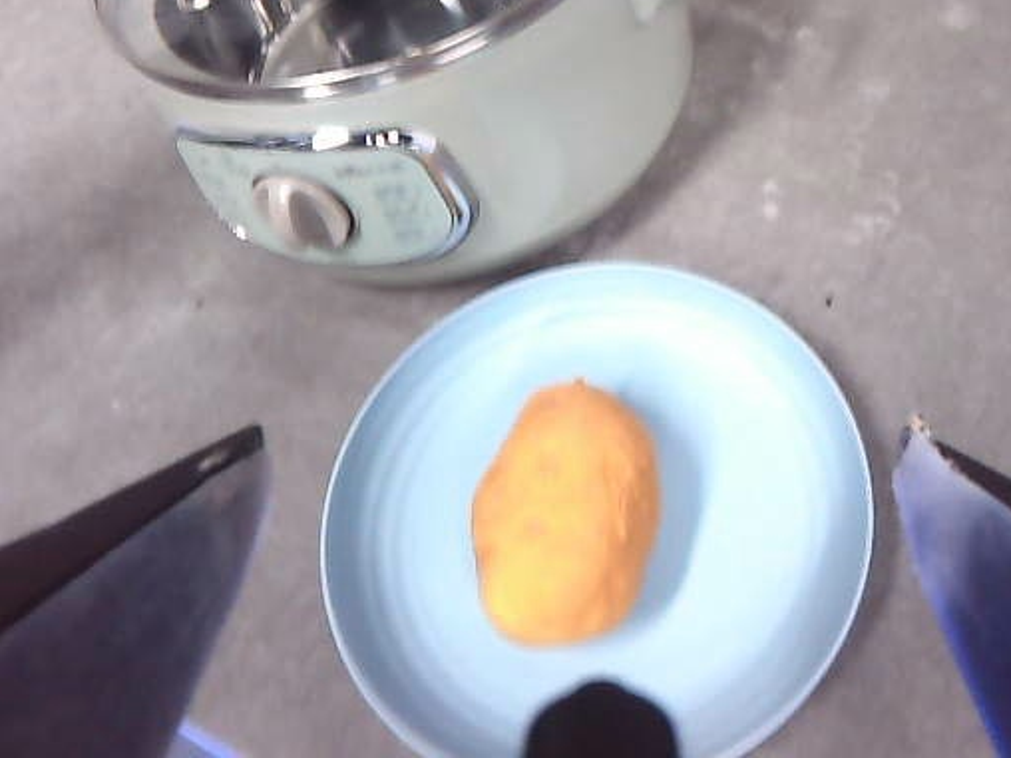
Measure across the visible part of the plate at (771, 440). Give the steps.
Real span ≈ 20.3 cm
Edges: (323, 509), (872, 509)
Span in the image = 872 − 323 = 549 px
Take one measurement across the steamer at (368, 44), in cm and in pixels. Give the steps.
Real span ≈ 24.2 cm
Edges: (112, 44), (689, 44)
Span in the image = 689 − 112 = 577 px
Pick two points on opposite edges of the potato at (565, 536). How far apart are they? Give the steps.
Real span ≈ 9.0 cm
Edges: (565, 382), (565, 645)
Span in the image = 645 − 382 = 263 px
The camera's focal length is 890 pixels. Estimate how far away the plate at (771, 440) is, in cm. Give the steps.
Distance = focal length × real span / span in the image = 890 × 20.3 / 549 = 32.9 cm
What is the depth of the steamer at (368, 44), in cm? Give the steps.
Distance = focal length × real span / span in the image = 890 × 24.2 / 577 = 37.3 cm
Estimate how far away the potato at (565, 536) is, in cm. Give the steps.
Distance = focal length × real span / span in the image = 890 × 9.0 / 263 = 30.5 cm
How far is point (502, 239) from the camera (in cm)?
38.5
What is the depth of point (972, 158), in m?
0.412
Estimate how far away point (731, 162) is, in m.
0.440
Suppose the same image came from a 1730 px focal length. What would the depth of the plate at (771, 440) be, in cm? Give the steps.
Distance = focal length × real span / span in the image = 1730 × 20.3 / 549 = 64.0 cm
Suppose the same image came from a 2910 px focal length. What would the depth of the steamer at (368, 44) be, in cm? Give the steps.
Distance = focal length × real span / span in the image = 2910 × 24.2 / 577 = 122.0 cm
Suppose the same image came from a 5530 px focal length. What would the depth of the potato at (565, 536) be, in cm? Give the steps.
Distance = focal length × real span / span in the image = 5530 × 9.0 / 263 = 189.2 cm
